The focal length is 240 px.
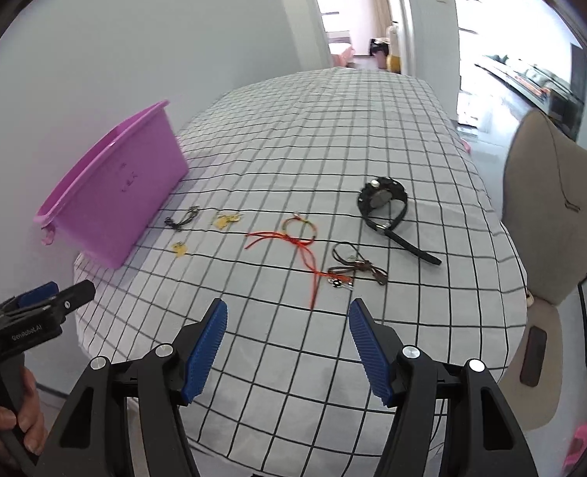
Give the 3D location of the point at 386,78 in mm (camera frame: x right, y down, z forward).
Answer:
(363, -624, 723)

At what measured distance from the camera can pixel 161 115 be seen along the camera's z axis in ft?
1.295

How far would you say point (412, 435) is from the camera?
0.127 ft

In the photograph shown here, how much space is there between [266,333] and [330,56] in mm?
2437

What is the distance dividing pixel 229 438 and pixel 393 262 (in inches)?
10.74

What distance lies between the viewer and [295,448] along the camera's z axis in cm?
16.1

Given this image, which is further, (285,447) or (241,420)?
(241,420)

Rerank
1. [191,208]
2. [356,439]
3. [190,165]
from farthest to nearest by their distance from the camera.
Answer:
[190,165]
[191,208]
[356,439]

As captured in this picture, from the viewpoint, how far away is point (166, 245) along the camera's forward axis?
375 millimetres

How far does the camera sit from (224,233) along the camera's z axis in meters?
0.357

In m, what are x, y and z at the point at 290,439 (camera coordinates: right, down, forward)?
(-0.001, 0.190, 0.168)

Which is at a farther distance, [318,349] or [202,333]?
[318,349]

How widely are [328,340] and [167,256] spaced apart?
0.289m

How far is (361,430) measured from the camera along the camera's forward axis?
16.1 cm

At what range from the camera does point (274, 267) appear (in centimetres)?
29.9

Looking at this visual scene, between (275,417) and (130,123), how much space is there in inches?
27.02

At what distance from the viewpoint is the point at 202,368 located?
76mm
